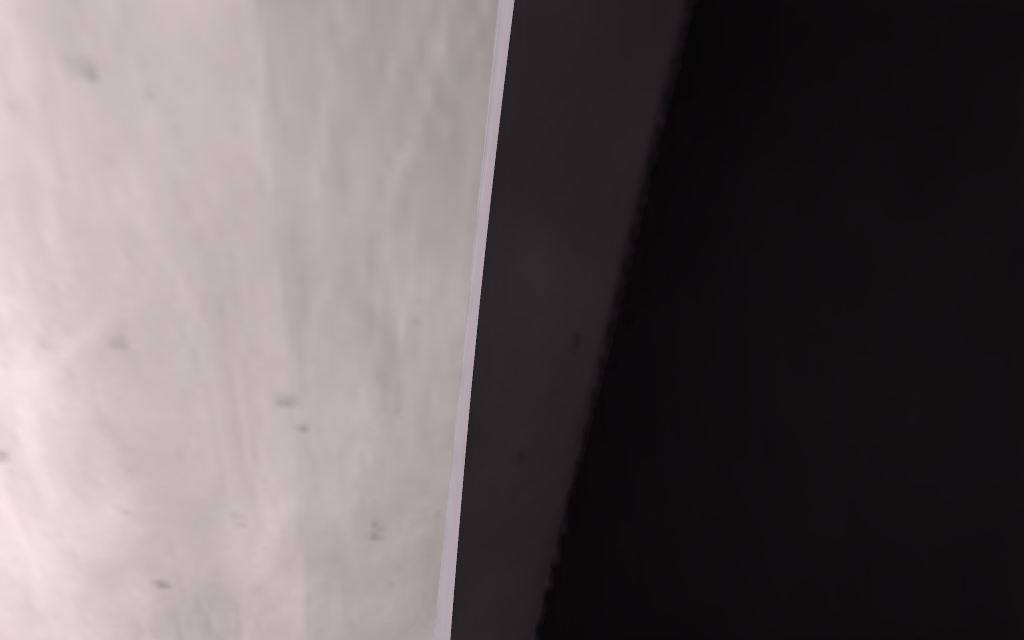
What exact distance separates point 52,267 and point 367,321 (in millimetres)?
176

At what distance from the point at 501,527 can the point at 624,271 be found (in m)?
0.235

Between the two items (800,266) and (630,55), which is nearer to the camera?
(800,266)

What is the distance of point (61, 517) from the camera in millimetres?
271

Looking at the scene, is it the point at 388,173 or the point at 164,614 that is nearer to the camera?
the point at 388,173

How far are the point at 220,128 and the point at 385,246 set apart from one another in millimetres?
101

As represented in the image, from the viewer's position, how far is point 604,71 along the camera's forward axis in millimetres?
201

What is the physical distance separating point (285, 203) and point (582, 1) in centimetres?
19.4

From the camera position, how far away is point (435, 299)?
23.8cm

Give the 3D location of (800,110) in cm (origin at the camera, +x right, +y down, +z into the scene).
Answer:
(9.4, -6.8, 11.9)

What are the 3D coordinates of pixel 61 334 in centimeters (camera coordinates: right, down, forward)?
(-27.7, 0.9, 22.5)

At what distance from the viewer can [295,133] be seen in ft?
0.652

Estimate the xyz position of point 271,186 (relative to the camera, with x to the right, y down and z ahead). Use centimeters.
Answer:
(-13.6, -7.5, 20.7)

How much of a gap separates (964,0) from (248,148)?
27.1 cm

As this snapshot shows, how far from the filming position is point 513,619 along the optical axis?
1.164ft

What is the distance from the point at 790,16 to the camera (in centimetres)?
12.7

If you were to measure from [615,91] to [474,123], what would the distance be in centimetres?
8.1

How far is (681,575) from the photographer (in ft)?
0.506

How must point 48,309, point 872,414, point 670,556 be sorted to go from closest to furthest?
point 872,414 → point 670,556 → point 48,309

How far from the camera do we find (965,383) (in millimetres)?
74

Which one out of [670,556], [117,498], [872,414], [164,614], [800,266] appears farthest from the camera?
[164,614]

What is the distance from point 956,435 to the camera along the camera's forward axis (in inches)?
2.93

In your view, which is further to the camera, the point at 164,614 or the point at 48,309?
the point at 164,614
